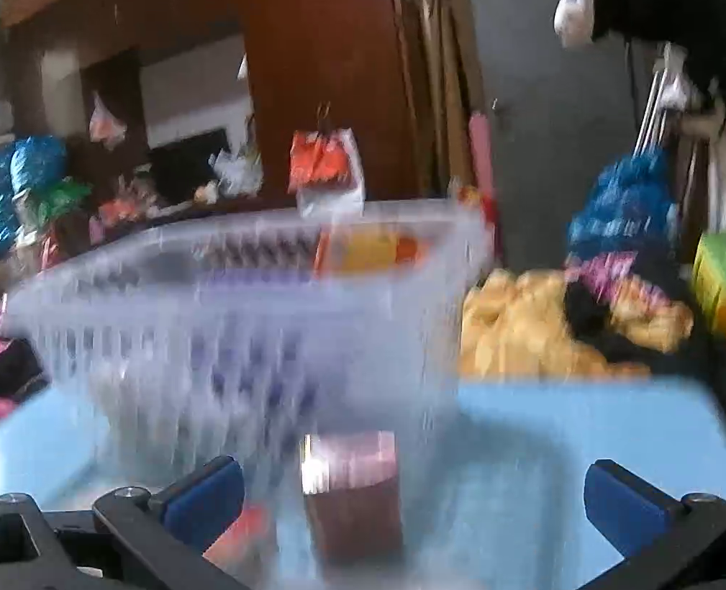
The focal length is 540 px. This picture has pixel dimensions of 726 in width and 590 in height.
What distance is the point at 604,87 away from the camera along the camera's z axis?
233.1cm

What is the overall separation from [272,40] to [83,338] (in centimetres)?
251.0

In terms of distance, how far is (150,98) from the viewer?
3.219 m

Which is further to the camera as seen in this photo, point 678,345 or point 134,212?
point 134,212

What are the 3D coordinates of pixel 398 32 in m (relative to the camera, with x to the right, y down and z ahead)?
(0.137, -1.213, 2.258)

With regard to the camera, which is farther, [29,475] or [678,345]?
[678,345]

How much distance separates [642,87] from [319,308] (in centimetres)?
270.3

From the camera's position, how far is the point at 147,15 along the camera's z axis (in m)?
2.552

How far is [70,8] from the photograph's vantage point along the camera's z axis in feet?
8.756

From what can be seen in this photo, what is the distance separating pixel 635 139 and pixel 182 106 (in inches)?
105.05

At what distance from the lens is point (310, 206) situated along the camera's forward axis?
8.400 ft

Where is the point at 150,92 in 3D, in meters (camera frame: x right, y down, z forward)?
(-1.435, -1.358, 3.206)

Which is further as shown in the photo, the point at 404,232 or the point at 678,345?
the point at 678,345

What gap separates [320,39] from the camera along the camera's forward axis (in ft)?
7.695

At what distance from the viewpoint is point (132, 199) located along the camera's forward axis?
3.040m

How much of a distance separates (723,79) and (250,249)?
127.5 centimetres

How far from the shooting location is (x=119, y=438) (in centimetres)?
30.3

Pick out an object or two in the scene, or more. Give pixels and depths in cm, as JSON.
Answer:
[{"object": "brown box", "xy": [355, 491], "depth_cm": 20.5}]
